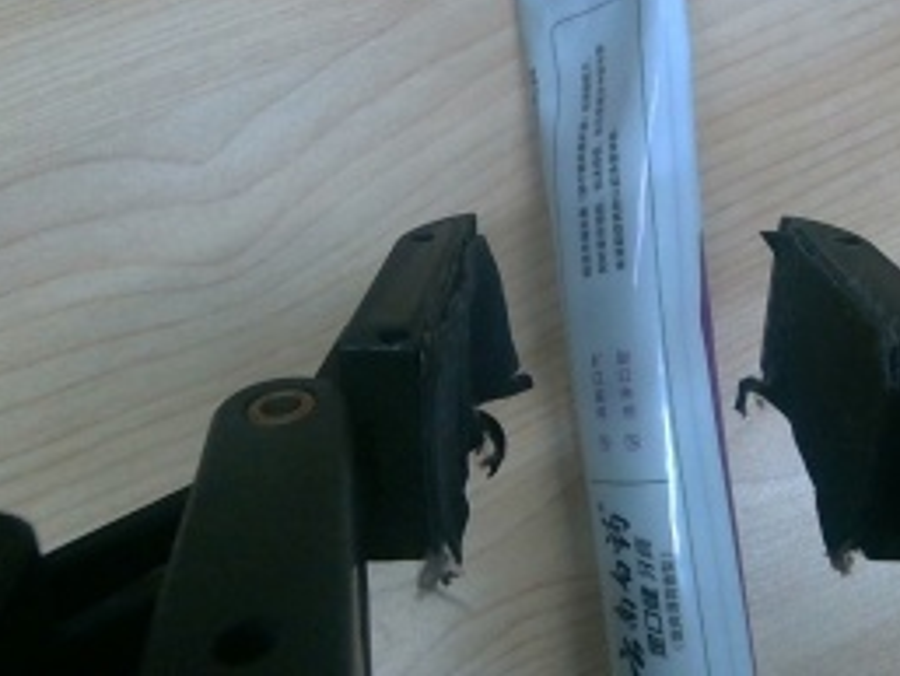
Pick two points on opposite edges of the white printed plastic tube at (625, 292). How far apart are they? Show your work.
Physical size ≈ 2.9 cm
Edge pixels: (566, 299), (702, 285)
Apparent size = √((702 − 566)² + (299 − 285)²) = 137 px
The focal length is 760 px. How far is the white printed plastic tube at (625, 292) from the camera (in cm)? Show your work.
Depth = focal length × physical size / apparent size = 760 × 2.9 / 137 = 16.1 cm
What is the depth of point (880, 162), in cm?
19.5
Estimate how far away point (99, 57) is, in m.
0.187
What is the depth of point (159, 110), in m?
0.186
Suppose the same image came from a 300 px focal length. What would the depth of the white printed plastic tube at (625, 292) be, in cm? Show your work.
Depth = focal length × physical size / apparent size = 300 × 2.9 / 137 = 6.4 cm
